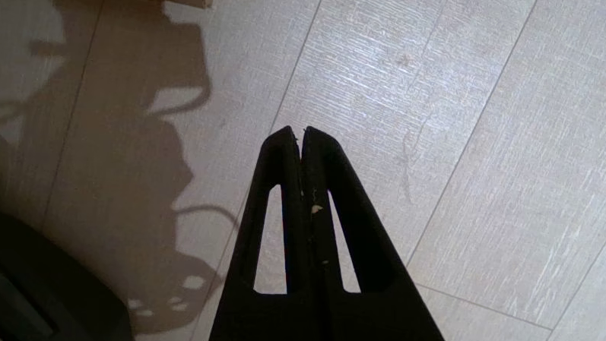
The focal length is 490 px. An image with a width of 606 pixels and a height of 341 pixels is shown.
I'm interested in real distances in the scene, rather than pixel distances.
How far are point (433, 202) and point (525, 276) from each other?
16.1 centimetres

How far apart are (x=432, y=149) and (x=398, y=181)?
0.053 metres

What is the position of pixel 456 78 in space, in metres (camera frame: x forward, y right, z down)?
(0.544, 0.165, -0.100)

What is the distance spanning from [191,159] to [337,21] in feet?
0.719

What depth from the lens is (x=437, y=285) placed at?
62.6 centimetres

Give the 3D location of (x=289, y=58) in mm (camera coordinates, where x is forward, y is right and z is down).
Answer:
(520, -16, -121)

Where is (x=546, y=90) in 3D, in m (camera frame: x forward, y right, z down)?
(0.558, 0.266, -0.088)

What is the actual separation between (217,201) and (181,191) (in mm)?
43

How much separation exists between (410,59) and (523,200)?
8.71 inches

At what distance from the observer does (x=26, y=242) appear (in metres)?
0.442

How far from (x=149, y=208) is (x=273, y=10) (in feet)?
0.871

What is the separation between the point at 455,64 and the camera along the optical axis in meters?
0.539

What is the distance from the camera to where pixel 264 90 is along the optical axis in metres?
0.529

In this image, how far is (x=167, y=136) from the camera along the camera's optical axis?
535mm

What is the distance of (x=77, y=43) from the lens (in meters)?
0.493

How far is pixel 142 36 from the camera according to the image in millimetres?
498

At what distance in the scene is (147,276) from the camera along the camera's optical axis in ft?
1.932

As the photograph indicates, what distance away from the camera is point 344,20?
1.684ft
